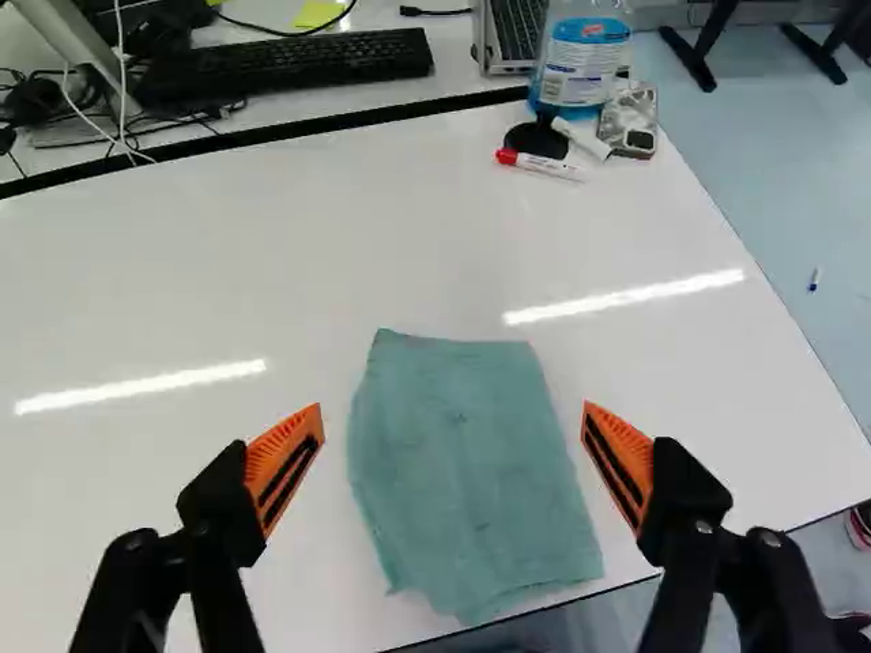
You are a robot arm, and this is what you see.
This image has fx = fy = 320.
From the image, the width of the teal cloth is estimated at 18.2 centimetres.
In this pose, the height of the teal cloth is 3.6 centimetres.
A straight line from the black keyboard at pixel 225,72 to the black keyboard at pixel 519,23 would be 46.3 centimetres long.
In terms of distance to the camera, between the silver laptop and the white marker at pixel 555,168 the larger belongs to the silver laptop.
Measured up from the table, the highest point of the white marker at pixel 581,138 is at 1.9 centimetres.
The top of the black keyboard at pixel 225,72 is 3.8 centimetres above the table.
